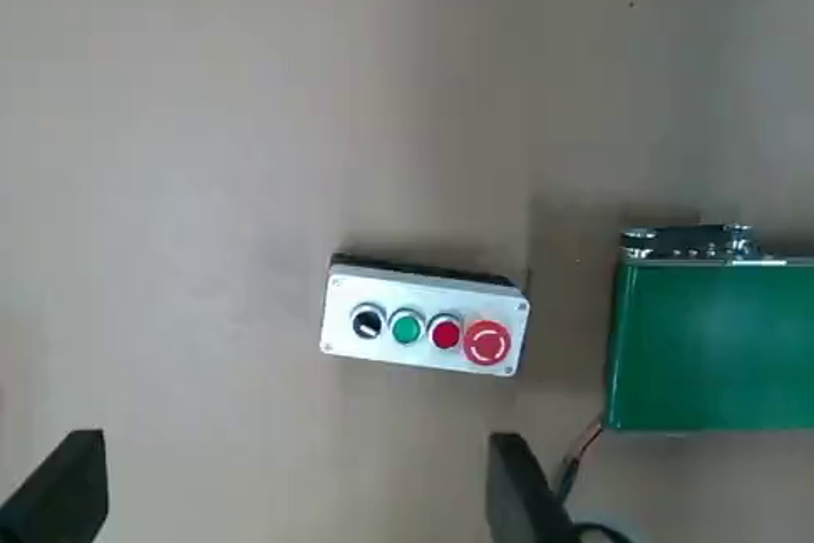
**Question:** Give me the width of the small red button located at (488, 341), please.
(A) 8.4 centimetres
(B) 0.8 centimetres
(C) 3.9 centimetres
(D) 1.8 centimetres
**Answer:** C

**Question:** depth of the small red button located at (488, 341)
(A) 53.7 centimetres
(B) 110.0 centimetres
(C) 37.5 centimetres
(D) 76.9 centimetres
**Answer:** A

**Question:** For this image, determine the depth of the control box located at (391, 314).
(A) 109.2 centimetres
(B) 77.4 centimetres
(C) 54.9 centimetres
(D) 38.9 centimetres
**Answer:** C

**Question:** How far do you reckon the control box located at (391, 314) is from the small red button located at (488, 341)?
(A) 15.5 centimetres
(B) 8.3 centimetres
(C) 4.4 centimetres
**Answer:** B

